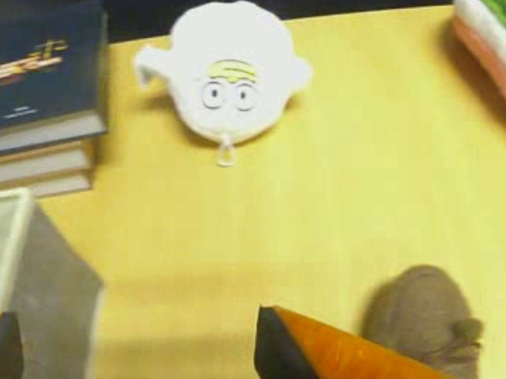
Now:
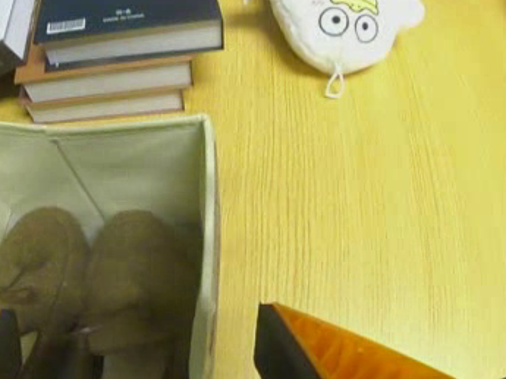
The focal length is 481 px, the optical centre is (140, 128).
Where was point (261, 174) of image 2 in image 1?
[153, 240]
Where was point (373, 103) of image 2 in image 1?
[268, 164]
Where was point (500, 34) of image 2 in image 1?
[418, 74]
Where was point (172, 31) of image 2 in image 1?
[59, 122]
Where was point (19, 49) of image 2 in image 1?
out of view
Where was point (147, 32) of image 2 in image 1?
[39, 125]
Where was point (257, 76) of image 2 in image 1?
[159, 152]
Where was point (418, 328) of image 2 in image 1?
out of view
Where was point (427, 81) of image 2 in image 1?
[329, 136]
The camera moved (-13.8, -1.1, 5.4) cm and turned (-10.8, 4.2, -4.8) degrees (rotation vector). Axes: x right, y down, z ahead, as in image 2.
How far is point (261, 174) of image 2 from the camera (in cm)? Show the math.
In image 1: (153, 240)
Lens distortion: too large to triangulate
Depth by eye ≈ 42.5 cm
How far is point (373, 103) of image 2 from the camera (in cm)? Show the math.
In image 1: (268, 164)
Lens distortion: too large to triangulate
Depth by eye ≈ 44.9 cm
